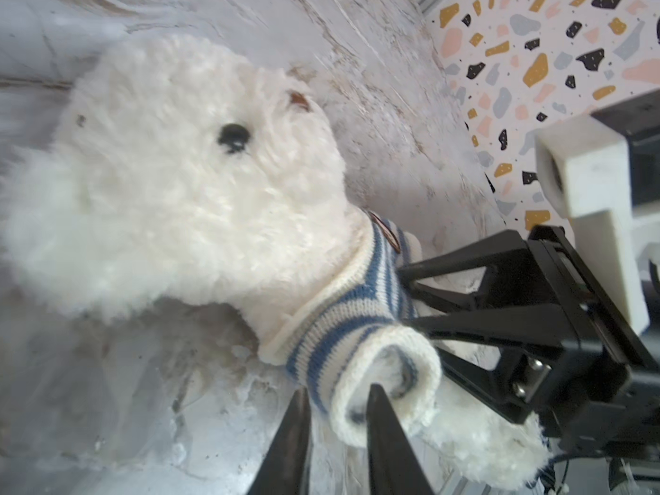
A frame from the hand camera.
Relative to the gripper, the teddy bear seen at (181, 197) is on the left.
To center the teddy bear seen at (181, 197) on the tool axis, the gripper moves 0.056 meters to the left and 0.044 meters up.
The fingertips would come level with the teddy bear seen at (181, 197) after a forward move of 0.047 meters.
